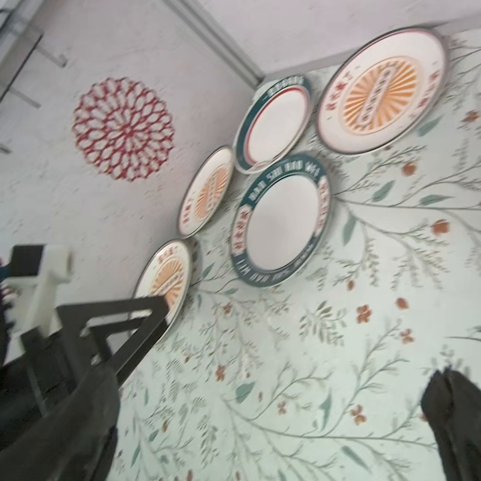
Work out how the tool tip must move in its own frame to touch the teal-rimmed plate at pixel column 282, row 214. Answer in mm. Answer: 6 mm right, then 132 mm down, then 341 mm forward
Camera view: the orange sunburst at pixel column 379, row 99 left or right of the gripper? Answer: Right
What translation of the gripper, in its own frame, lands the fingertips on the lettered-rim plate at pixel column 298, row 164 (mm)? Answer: 30 mm right, then 75 mm down, then 377 mm forward
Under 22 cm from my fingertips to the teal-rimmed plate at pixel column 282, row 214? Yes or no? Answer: No
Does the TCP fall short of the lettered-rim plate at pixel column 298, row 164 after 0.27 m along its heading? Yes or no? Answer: Yes
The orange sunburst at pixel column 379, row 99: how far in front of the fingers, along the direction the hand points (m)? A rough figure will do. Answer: Around 0.37 m
